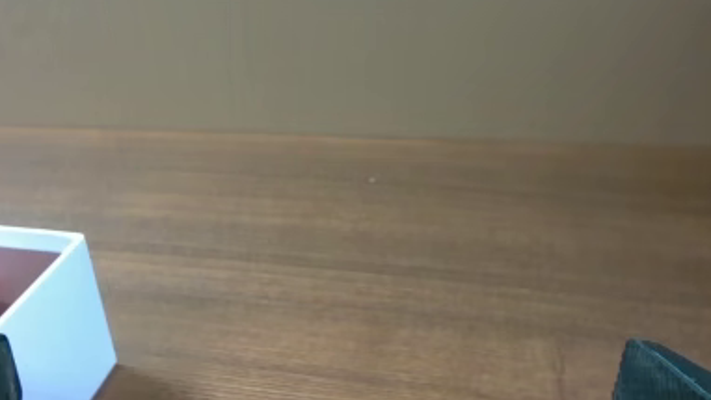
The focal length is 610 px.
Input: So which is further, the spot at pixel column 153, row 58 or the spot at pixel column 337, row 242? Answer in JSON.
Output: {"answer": "spot at pixel column 153, row 58"}
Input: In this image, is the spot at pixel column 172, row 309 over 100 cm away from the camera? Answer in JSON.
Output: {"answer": false}
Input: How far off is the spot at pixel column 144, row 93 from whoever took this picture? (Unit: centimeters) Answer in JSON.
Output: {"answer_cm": 64.6}
